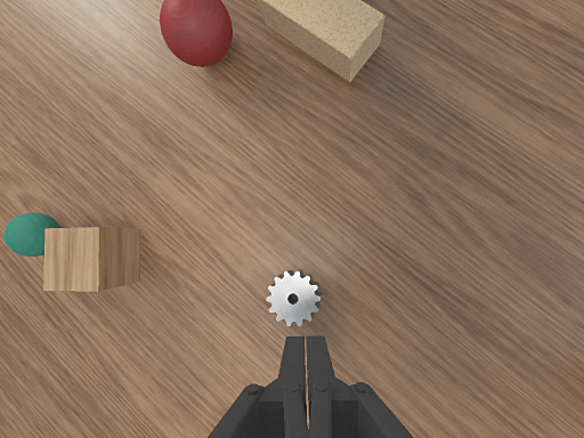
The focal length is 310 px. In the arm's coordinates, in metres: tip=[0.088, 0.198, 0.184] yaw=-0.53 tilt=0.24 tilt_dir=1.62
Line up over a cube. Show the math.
Cube: at (91, 258)
Where the gripper would land: (319, 311)
Offset right in the picture ≈ -0.167 m
Offset up in the picture ≈ 0.049 m
Picture right, in the arm's axes = (cos(yaw), sin(yaw)) = (cos(-0.53), sin(-0.53)) = (0.863, -0.506)
Picture up, in the arm's axes = (-sin(yaw), cos(yaw)) = (0.506, 0.863)
Move = offset right × picture right + offset up × picture up = -0.167 × (0.863, -0.506) + 0.049 × (0.506, 0.863) = (-0.119, 0.127) m
New position = tip + move = (0.088, 0.198) + (-0.119, 0.127) = (-0.031, 0.325) m
Length of the move = √((-0.119)² + 0.127²) = 0.174 m
Lined up already (within 0.02 m)? 0.174 ≥ 0.02, so no
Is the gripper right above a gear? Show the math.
Gear: at (289, 303)
Where the gripper would land: (319, 311)
Offset right in the picture ≈ -0.022 m
Offset up in the picture ≈ 0.009 m
Picture right, in the arm's axes = (cos(yaw), sin(yaw)) = (cos(-0.53), sin(-0.53)) = (0.863, -0.506)
Picture up, in the arm's axes = (-sin(yaw), cos(yaw)) = (0.506, 0.863)
Move = offset right × picture right + offset up × picture up = -0.022 × (0.863, -0.506) + 0.009 × (0.506, 0.863) = (-0.014, 0.019) m
New position = tip + move = (0.088, 0.198) + (-0.014, 0.019) = (0.074, 0.217) m
Length of the move = √((-0.014)² + 0.019²) = 0.024 m
Lined up (within 0.02 m)? 0.024 ≥ 0.02, so no
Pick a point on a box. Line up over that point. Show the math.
Box: at (327, 30)
Where the gripper would land: (319, 311)
Offset right in the picture ≈ 0.016 m
Offset up in the picture ≈ 0.211 m
Picture right, in the arm's axes = (cos(yaw), sin(yaw)) = (cos(-0.53), sin(-0.53)) = (0.863, -0.506)
Picture up, in the arm's axes = (-sin(yaw), cos(yaw)) = (0.506, 0.863)
Move = offset right × picture right + offset up × picture up = 0.016 × (0.863, -0.506) + 0.211 × (0.506, 0.863) = (0.121, 0.174) m
New position = tip + move = (0.088, 0.198) + (0.121, 0.174) = (0.209, 0.372) m
Length of the move = √(0.121² + 0.174²) = 0.212 m
Lined up already (within 0.02 m)? 0.212 ≥ 0.02, so no
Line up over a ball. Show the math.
Ball: at (196, 30)
Where the gripper would land: (319, 311)
Offset right in the picture ≈ -0.079 m
Offset up in the picture ≈ 0.216 m
Picture right, in the arm's axes = (cos(yaw), sin(yaw)) = (cos(-0.53), sin(-0.53)) = (0.863, -0.506)
Picture up, in the arm's axes = (-sin(yaw), cos(yaw)) = (0.506, 0.863)
Move = offset right × picture right + offset up × picture up = -0.079 × (0.863, -0.506) + 0.216 × (0.506, 0.863) = (0.041, 0.226) m
New position = tip + move = (0.088, 0.198) + (0.041, 0.226) = (0.129, 0.424) m
Length of the move = √(0.041² + 0.226²) = 0.230 m
Lined up already (within 0.02 m)? 0.230 ≥ 0.02, so no
